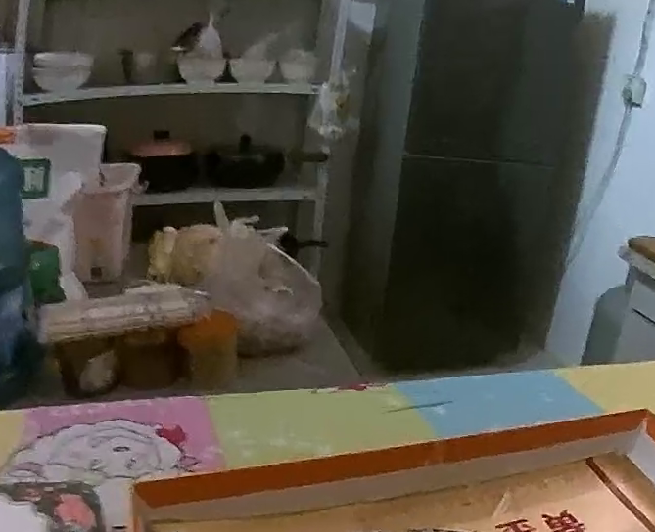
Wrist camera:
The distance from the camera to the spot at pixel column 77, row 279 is 1.21 m.
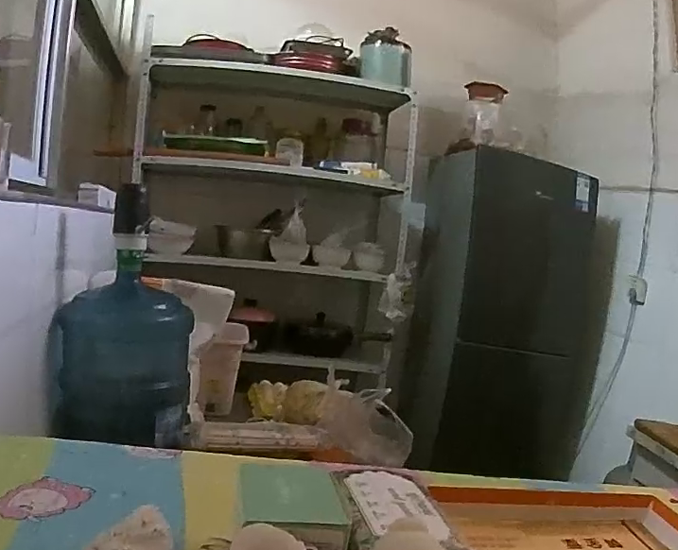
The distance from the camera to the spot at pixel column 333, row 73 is 2.16 m.
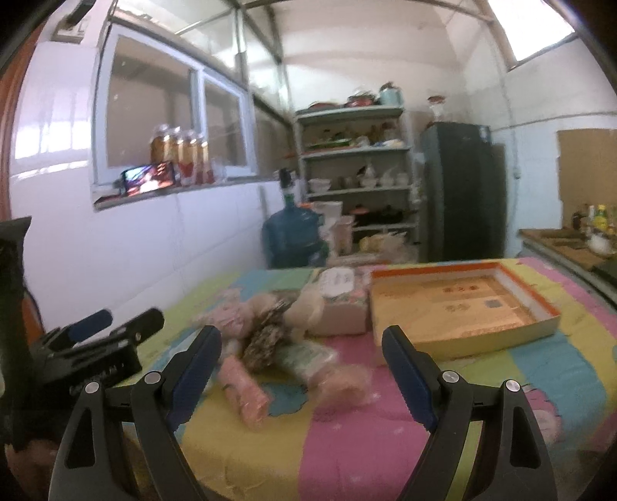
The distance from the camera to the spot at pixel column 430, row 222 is 2.04 m.
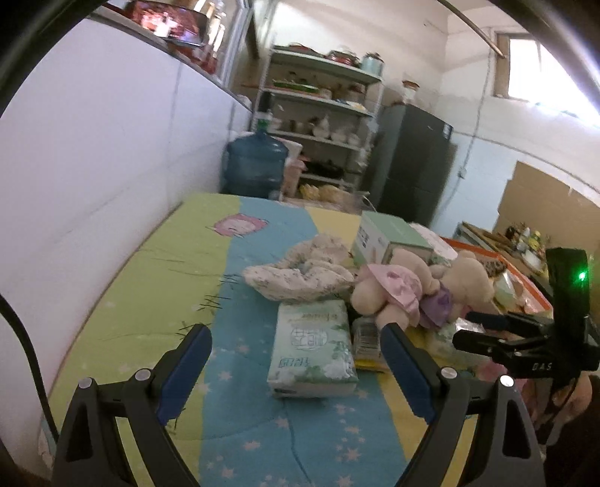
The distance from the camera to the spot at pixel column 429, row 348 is 0.18 m.
